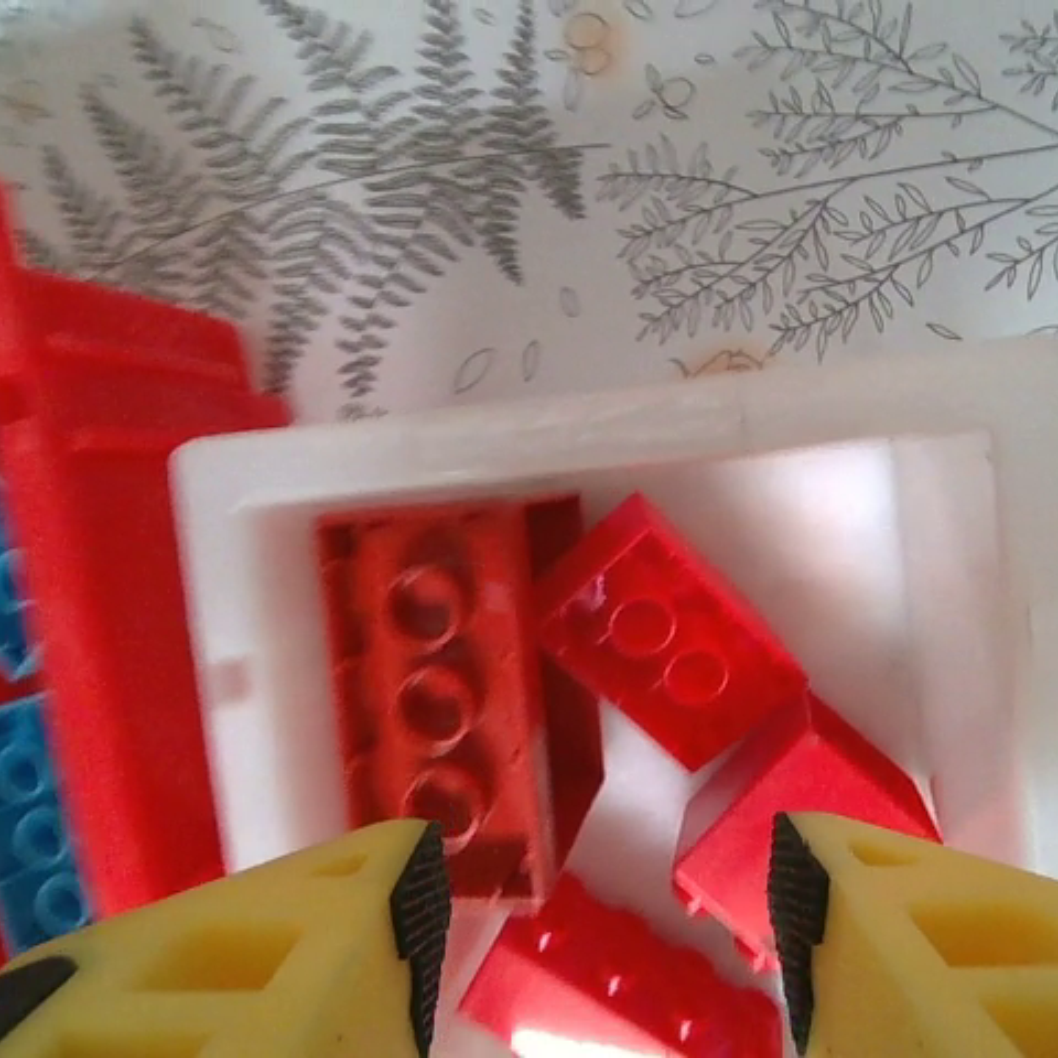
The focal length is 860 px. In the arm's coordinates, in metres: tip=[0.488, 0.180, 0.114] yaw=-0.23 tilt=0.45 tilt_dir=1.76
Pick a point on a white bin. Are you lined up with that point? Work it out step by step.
White bin: pixel (657, 406)
Where the gripper would land: (675, 704)
Gap right in the image ~ 0.003 m
Gap up in the image ~ 0.051 m
Image right, in the arm's axes = (cos(yaw), sin(yaw)) = (cos(-0.23), sin(-0.23)) = (0.974, -0.228)
Image up, in the arm's axes = (-sin(yaw), cos(yaw)) = (0.228, 0.974)
Move = gap right * image right + gap up * image up = 0.003 * (0.974, -0.228) + 0.051 * (0.228, 0.974) = (0.015, 0.049) m
Target = tip + move = (0.488, 0.180) + (0.015, 0.049) = (0.503, 0.229) m
Length of the move = sqrt(0.015**2 + 0.049**2) = 0.051 m
Lined up (within 0.02 m)? 0.051 >= 0.02, so no
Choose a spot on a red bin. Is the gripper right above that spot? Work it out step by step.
Red bin: pixel (109, 441)
Where the gripper would land: (675, 704)
Gap right in the image ~ -0.088 m
Gap up in the image ~ 0.050 m
Image right, in the arm's axes = (cos(yaw), sin(yaw)) = (cos(-0.23), sin(-0.23)) = (0.974, -0.228)
Image up, in the arm's axes = (-sin(yaw), cos(yaw)) = (0.228, 0.974)
Move = gap right * image right + gap up * image up = -0.088 * (0.974, -0.228) + 0.050 * (0.228, 0.974) = (-0.074, 0.069) m
Target = tip + move = (0.488, 0.180) + (-0.074, 0.069) = (0.414, 0.249) m
Length of the move = sqrt((-0.074)**2 + 0.069**2) = 0.101 m
Lined up (within 0.02 m)? 0.101 >= 0.02, so no
